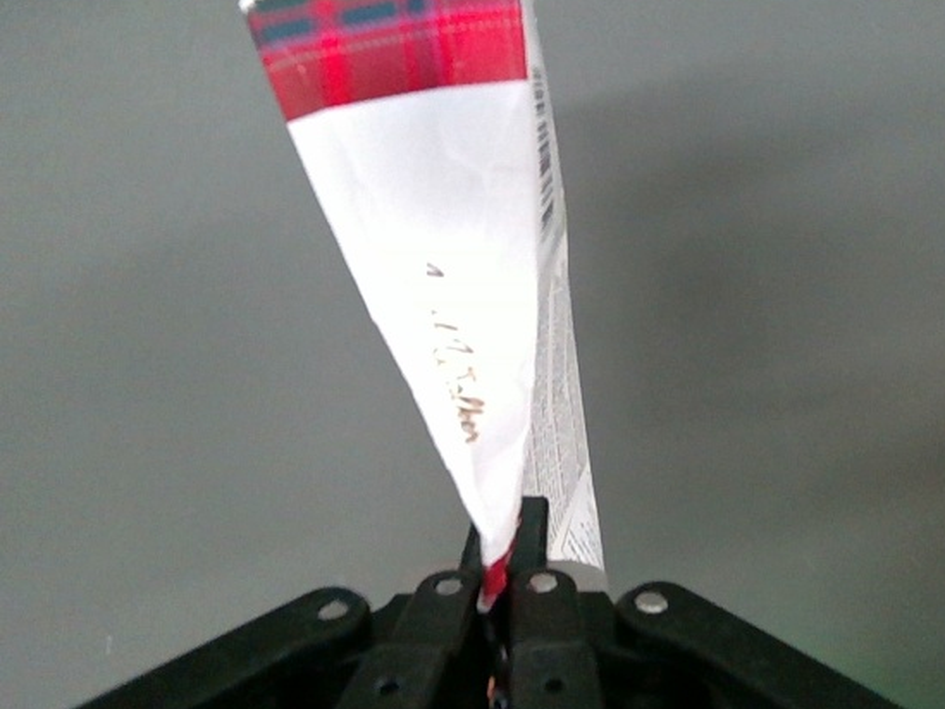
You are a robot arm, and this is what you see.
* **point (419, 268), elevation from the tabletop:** 323 mm
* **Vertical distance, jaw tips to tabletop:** 302 mm
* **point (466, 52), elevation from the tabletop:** 320 mm
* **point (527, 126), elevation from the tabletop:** 319 mm
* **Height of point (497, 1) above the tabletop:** 319 mm
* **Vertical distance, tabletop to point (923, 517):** 0 mm
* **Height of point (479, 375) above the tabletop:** 326 mm
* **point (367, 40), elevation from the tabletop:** 320 mm
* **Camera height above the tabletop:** 439 mm
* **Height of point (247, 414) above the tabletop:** 0 mm
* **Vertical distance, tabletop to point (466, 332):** 325 mm
